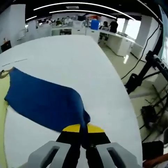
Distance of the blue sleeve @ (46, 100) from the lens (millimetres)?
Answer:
168mm
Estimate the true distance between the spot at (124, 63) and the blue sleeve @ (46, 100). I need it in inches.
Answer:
98.8in
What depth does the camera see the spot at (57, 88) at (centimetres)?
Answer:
19.0cm
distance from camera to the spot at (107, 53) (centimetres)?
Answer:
240.7cm
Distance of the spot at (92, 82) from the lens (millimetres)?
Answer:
232mm
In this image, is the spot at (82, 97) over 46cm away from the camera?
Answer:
no
